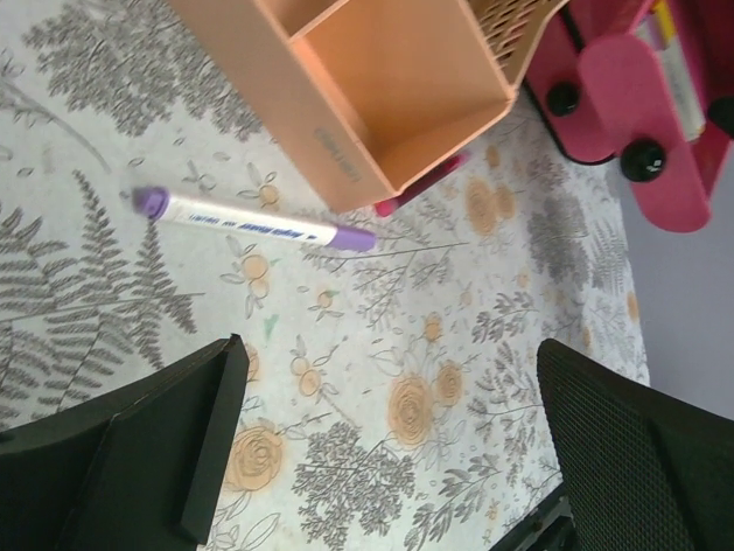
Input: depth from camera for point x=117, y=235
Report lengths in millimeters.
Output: 189 millimeters
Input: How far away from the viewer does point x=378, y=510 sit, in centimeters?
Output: 26.0 centimeters
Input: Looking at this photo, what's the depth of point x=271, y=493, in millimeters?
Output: 218 millimeters
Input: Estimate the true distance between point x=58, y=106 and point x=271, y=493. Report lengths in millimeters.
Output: 171 millimeters
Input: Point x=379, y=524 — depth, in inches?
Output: 10.2 inches
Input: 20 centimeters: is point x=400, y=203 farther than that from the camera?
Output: yep
